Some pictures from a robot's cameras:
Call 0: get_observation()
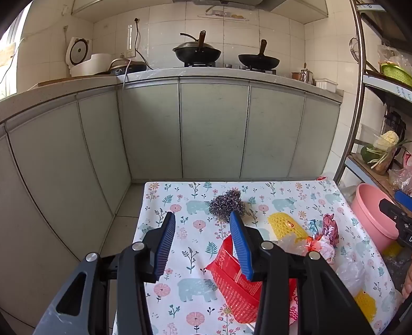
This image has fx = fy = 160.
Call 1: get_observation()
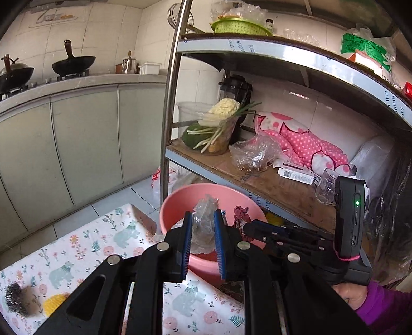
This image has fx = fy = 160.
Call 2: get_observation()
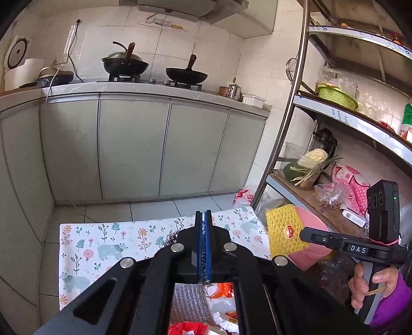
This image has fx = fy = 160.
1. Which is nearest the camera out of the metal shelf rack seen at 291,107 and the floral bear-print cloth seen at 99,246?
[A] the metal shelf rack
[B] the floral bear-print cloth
B
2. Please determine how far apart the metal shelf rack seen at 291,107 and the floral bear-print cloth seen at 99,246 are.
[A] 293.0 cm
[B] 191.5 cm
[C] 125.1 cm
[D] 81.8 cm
D
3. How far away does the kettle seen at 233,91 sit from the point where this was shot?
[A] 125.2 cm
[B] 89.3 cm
A
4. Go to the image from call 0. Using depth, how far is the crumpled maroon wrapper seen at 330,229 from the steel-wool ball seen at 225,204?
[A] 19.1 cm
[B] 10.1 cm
A
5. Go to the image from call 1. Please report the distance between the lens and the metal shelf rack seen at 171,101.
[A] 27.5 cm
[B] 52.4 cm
B
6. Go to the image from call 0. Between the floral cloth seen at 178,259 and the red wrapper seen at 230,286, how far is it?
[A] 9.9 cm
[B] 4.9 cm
A
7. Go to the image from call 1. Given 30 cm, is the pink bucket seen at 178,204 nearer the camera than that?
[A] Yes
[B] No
B
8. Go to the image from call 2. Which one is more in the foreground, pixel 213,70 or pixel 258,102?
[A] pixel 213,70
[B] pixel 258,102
B
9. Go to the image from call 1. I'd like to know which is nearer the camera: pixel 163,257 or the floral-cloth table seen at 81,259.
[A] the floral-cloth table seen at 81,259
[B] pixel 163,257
B
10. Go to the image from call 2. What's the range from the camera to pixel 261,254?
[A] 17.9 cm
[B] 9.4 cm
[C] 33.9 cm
C
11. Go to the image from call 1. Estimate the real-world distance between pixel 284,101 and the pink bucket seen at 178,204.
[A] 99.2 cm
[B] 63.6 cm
B
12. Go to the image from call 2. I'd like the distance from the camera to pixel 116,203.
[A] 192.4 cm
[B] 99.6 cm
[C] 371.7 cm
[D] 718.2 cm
B
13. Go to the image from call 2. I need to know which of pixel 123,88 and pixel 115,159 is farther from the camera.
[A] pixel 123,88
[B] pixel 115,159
B
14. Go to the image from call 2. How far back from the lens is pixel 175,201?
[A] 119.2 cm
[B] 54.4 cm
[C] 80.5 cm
A
